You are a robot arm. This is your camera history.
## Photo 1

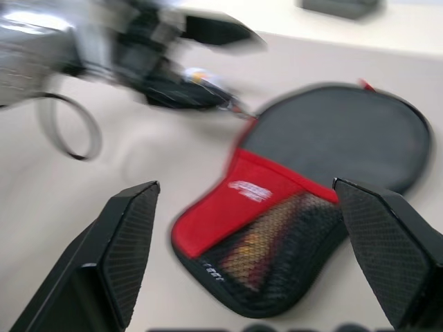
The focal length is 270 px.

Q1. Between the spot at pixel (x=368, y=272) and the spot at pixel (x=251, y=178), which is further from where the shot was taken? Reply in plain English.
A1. Between the spot at pixel (x=251, y=178) and the spot at pixel (x=368, y=272), the more distant from the lens is the spot at pixel (x=251, y=178).

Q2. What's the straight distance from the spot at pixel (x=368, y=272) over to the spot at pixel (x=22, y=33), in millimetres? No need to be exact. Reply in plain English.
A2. The 3D distance between the spot at pixel (x=368, y=272) and the spot at pixel (x=22, y=33) comes to 273 millimetres.

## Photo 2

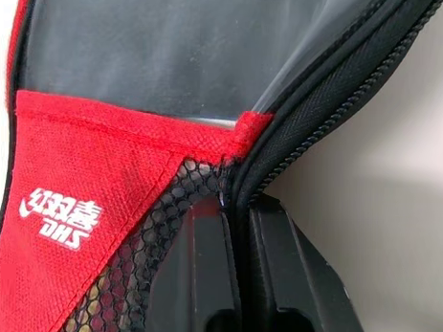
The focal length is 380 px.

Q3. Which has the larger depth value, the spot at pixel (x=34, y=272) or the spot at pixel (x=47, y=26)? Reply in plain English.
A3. Between the spot at pixel (x=47, y=26) and the spot at pixel (x=34, y=272), the one that lies farther from the camera is the spot at pixel (x=47, y=26).

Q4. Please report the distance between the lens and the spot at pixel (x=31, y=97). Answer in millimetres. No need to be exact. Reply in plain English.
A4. The photo places the spot at pixel (x=31, y=97) at a depth of 147 millimetres.

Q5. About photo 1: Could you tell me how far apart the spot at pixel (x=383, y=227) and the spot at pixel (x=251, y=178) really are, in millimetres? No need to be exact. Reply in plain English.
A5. The Euclidean distance from the spot at pixel (x=383, y=227) to the spot at pixel (x=251, y=178) measures 171 millimetres.

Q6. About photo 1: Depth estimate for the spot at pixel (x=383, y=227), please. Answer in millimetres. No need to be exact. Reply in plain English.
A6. In camera coordinates, the spot at pixel (x=383, y=227) has a depth of 75 millimetres.

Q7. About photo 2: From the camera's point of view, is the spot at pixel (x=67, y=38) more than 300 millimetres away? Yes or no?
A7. No

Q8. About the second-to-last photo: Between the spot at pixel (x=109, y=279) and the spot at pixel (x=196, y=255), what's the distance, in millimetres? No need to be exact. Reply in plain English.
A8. Taking depth into account, the spot at pixel (x=109, y=279) and the spot at pixel (x=196, y=255) are 151 millimetres apart.

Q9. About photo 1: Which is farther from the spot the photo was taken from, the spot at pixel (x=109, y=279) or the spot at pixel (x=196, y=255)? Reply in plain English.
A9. Between the spot at pixel (x=196, y=255) and the spot at pixel (x=109, y=279), the one that lies farther from the camera is the spot at pixel (x=196, y=255).

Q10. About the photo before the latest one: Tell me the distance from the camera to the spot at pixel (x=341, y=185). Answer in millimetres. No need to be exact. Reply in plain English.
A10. The z-distance from the camera to the spot at pixel (x=341, y=185) is 102 millimetres.

